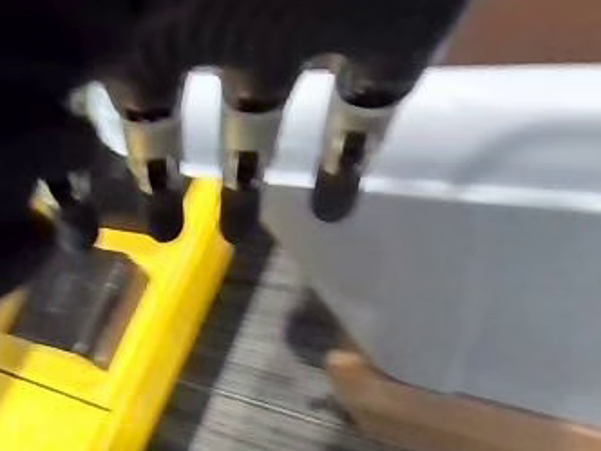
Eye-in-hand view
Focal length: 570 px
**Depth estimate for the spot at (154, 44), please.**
8.2 centimeters.

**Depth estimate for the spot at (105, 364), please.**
46.3 centimeters.

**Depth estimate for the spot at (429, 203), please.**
22.5 centimeters.

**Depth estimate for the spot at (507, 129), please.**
17.9 centimeters.

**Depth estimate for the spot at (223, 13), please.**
8.1 centimeters.

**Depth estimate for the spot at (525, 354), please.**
31.8 centimeters.

